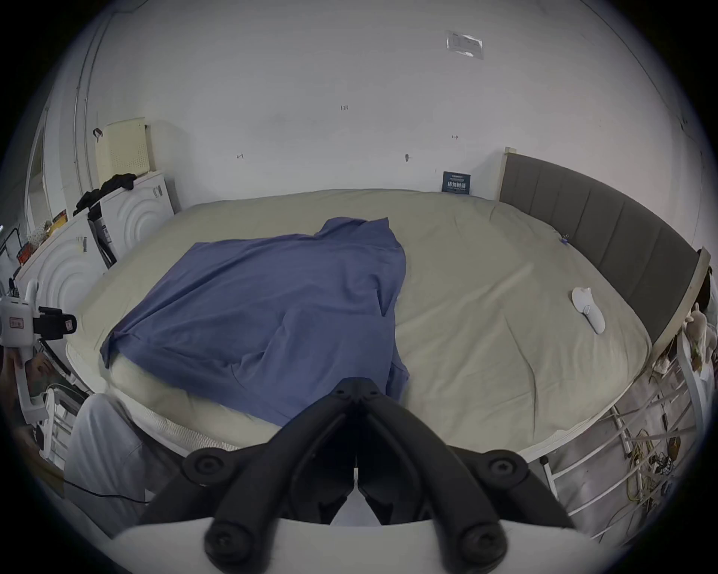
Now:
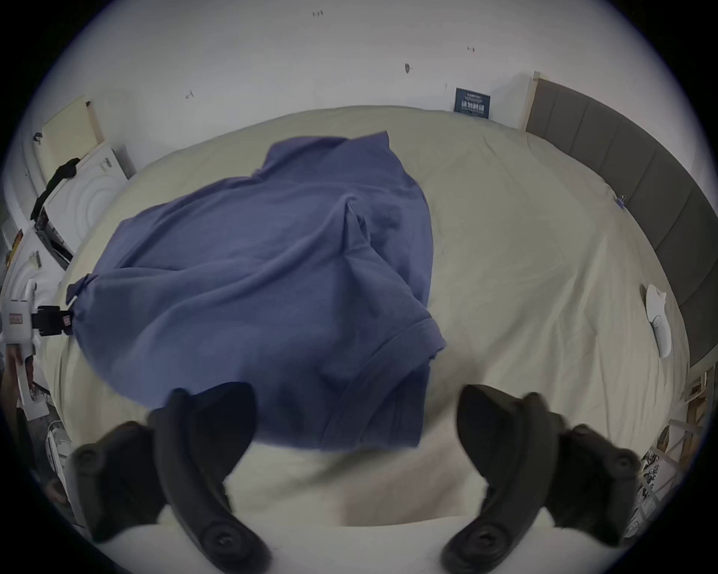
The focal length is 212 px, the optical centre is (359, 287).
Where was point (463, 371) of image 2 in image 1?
[416, 313]
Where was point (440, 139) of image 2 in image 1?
[422, 218]
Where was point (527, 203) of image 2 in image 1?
[468, 252]
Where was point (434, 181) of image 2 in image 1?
[412, 244]
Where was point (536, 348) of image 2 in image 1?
[457, 310]
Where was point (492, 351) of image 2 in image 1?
[431, 308]
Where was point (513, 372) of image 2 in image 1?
[442, 316]
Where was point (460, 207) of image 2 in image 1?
[424, 256]
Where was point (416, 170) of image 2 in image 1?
[403, 239]
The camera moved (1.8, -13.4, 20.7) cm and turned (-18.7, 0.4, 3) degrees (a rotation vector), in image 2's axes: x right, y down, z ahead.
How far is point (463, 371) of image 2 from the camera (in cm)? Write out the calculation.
Same point in image 1: (416, 313)
Lens distortion: too large to triangulate
Depth ≈ 13.2 cm
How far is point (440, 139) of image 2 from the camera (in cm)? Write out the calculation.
Same point in image 1: (422, 218)
Lens distortion: too large to triangulate
Depth ≈ 36.5 cm
